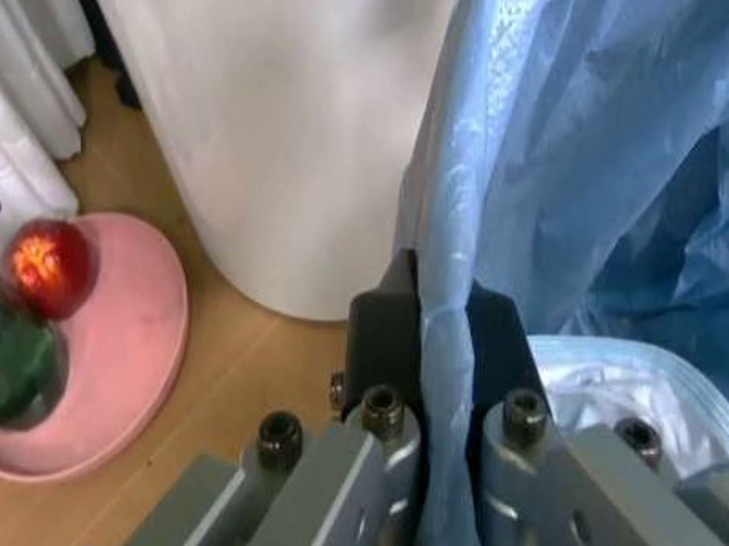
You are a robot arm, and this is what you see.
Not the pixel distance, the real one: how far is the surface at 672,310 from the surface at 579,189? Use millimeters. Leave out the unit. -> 88
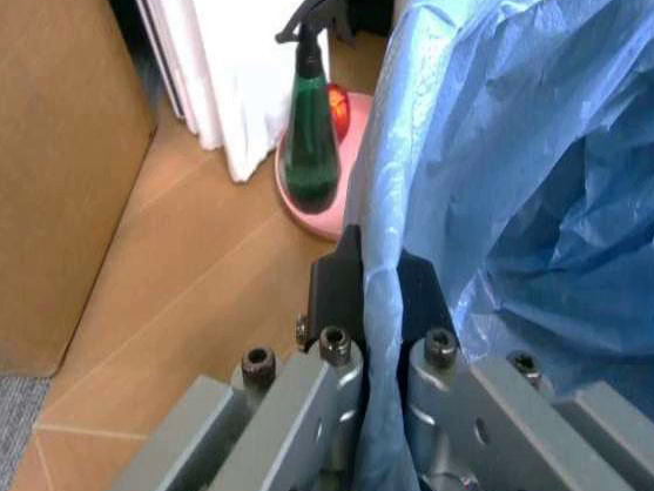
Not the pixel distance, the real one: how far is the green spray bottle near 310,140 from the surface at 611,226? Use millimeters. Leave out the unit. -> 349
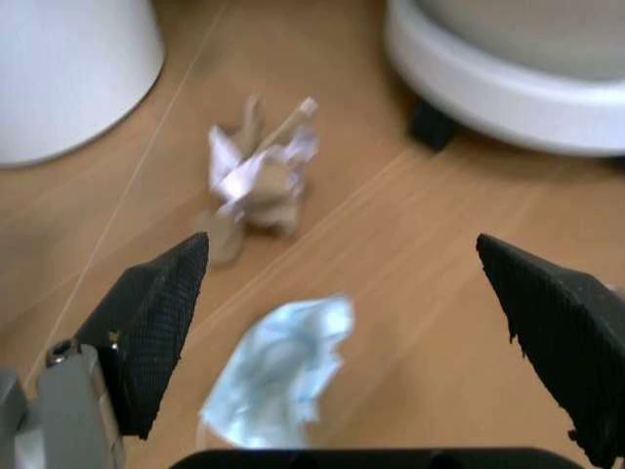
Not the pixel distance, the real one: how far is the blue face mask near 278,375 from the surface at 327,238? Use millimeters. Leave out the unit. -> 143
